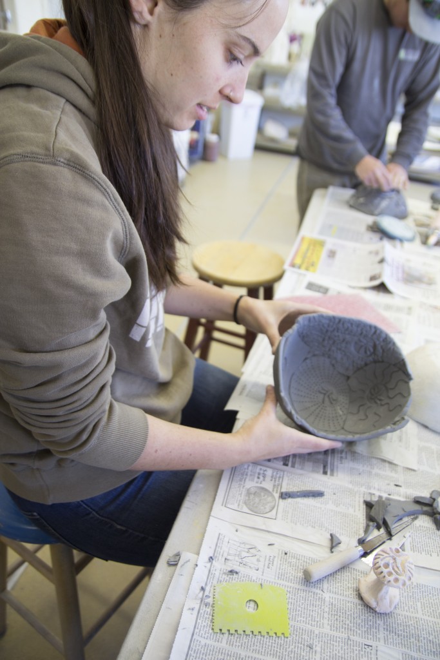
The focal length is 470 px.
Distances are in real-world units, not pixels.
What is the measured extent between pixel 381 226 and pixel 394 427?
1042 mm

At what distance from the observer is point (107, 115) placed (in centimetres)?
62

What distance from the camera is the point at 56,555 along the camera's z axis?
2.98 feet

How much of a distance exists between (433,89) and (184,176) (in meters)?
2.03

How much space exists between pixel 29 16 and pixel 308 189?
62.7 inches

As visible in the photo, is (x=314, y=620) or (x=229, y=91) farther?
(x=229, y=91)

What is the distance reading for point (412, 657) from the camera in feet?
1.87

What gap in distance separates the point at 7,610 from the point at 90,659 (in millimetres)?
276

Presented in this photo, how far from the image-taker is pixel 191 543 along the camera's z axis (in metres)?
0.67

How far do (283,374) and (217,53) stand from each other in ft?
1.75

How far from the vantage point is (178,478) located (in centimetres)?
90

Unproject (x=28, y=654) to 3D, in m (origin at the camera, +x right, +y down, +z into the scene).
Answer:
(-0.48, 0.81, 1.18)

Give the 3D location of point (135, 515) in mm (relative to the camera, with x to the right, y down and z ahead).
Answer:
(-151, 332, 843)

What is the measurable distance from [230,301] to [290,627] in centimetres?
70

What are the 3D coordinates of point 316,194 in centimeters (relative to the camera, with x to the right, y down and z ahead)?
(41, -58, 201)

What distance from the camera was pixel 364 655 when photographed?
1.86 feet

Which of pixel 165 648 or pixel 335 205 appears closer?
pixel 165 648

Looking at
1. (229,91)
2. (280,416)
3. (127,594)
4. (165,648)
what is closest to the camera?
(165,648)

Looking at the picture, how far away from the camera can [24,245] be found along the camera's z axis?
1.66ft

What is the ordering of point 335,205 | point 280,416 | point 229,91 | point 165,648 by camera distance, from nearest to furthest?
point 165,648 < point 229,91 < point 280,416 < point 335,205

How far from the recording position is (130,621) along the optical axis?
126 cm

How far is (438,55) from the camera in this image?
6.31 feet
